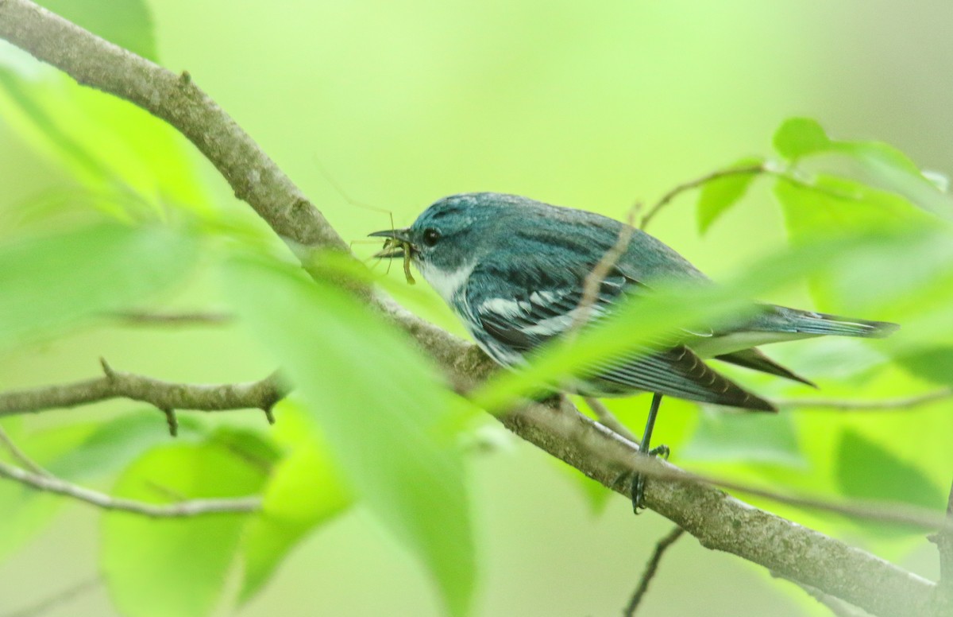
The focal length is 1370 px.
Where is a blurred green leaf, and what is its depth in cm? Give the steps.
Pixel: (290, 512)
Endpoints: (238, 596), (326, 455)
Size in pixels = √((326 − 238)² + (596 − 455)²) = 166 px
Physical size ≈ 3.5 cm
Depth = focal length × physical size / size in pixels = 1370 × 3.5 / 166 = 28.9 cm
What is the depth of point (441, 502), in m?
0.17
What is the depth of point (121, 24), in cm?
25.1
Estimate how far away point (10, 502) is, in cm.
31.8
